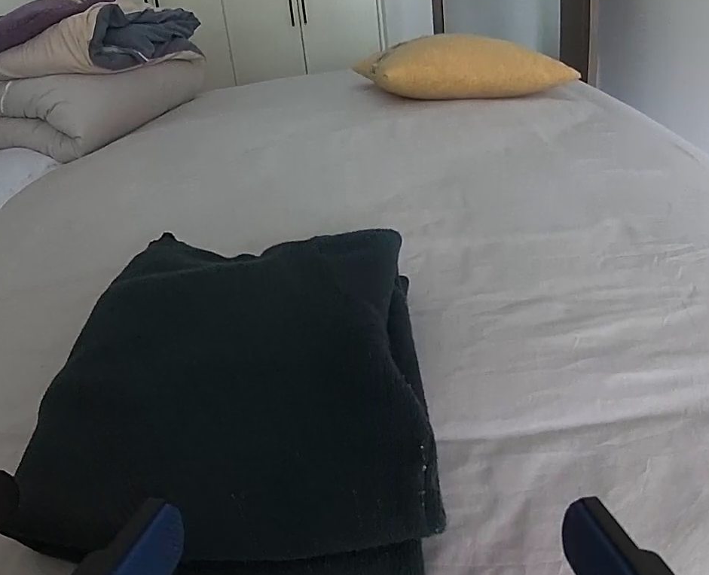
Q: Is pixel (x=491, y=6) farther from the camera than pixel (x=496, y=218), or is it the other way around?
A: Pixel (x=491, y=6).
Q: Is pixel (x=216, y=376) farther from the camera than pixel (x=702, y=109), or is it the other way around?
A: Pixel (x=702, y=109).
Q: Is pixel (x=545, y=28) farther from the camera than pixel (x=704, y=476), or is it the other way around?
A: Pixel (x=545, y=28).
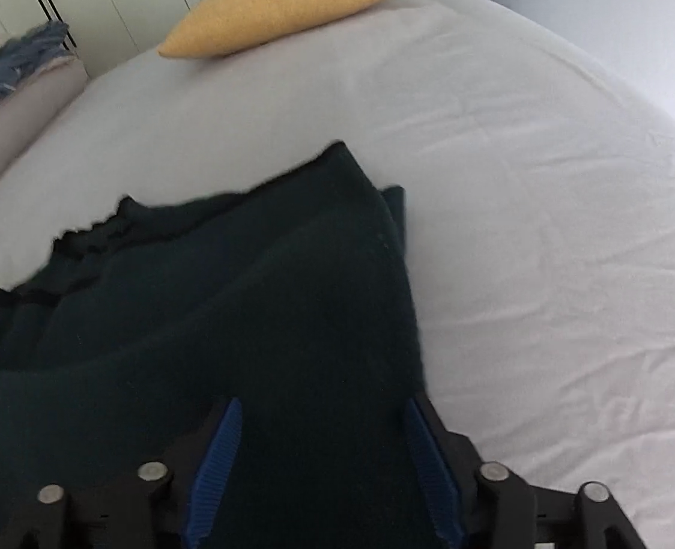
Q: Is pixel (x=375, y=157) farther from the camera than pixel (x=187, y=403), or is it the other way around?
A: Pixel (x=375, y=157).
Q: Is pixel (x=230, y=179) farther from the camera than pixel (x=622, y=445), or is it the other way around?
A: Pixel (x=230, y=179).
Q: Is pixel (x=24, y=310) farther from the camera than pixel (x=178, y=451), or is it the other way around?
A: Pixel (x=24, y=310).
